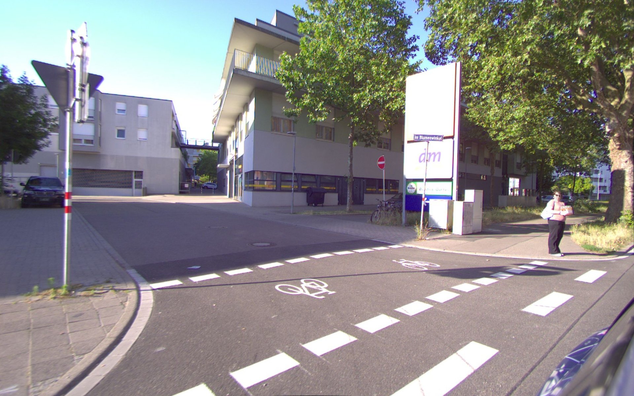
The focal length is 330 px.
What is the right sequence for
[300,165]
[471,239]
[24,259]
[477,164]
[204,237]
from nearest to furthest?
[24,259]
[204,237]
[471,239]
[300,165]
[477,164]

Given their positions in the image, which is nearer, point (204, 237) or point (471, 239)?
point (204, 237)

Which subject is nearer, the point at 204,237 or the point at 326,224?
the point at 204,237

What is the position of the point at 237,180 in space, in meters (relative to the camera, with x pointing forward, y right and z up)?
(31.14, -7.14, 1.28)

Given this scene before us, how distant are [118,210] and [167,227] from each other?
27.6 feet

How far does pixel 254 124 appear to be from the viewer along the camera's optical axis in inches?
885

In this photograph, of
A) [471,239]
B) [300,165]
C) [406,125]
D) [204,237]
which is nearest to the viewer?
[204,237]

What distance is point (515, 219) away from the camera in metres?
17.1

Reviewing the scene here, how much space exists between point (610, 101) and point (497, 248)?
10.1 m

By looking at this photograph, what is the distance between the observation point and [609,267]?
7.00 meters

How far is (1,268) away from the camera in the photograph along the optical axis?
18.1 feet

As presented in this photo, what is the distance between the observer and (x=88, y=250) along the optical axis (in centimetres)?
738

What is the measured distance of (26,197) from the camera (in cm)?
1648

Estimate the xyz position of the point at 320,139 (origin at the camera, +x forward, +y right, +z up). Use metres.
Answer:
(26.18, 0.61, 4.21)

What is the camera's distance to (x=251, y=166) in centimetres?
2297

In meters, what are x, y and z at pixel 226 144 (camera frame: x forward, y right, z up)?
(43.89, -11.55, 6.39)

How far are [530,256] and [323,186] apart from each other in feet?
62.7

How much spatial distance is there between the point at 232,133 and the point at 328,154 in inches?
580

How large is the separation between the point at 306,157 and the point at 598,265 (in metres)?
19.9

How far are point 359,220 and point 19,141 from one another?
17173 mm

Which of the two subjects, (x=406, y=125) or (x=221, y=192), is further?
(x=221, y=192)

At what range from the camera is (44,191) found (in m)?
16.9

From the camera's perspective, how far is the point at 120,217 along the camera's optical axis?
14052 millimetres
